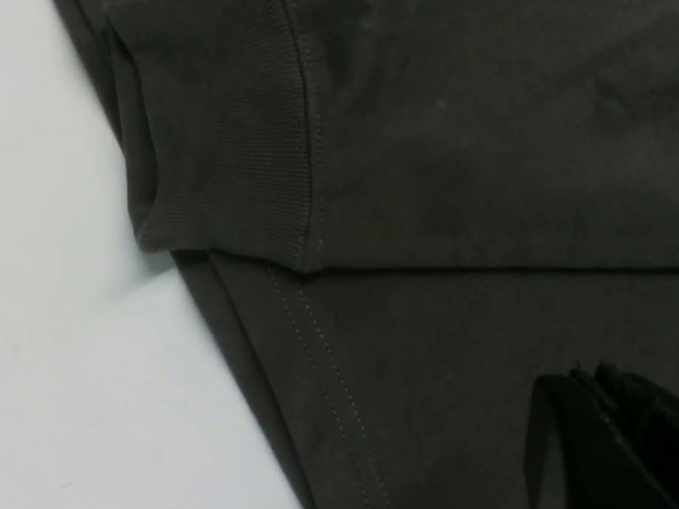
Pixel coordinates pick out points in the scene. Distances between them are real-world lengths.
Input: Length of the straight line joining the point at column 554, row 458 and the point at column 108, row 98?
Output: 17.8 centimetres
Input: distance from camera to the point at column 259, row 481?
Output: 21.0 centimetres
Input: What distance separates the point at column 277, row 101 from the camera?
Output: 20.7 centimetres
